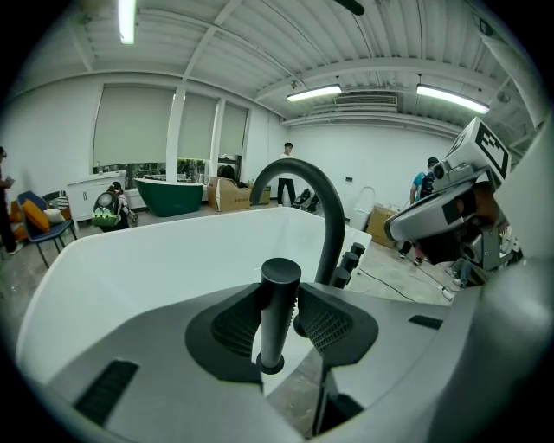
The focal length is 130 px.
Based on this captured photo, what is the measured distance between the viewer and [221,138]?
2615 millimetres

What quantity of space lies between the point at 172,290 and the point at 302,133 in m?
4.35

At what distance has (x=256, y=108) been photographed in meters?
2.76

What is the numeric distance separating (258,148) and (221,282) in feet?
11.34

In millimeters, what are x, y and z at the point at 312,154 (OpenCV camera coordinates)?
(942, -1902, 3388)

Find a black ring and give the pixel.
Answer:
[271,364]

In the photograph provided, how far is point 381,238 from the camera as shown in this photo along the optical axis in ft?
6.45

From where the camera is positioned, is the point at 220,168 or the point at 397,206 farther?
the point at 220,168

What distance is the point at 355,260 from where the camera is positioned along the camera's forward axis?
31.7 centimetres

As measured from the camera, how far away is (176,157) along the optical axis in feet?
6.78

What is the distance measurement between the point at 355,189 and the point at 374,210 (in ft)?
3.39

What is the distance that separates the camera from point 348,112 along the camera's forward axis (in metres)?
2.13

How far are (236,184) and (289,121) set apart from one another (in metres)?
2.44

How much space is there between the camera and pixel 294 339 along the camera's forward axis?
0.38 metres

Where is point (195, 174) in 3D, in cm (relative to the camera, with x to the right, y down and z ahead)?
(-190.8, -109.1, 260.9)

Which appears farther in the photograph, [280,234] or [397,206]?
[397,206]

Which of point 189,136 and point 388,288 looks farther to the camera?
point 189,136

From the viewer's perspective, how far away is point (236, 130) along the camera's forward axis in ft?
9.12
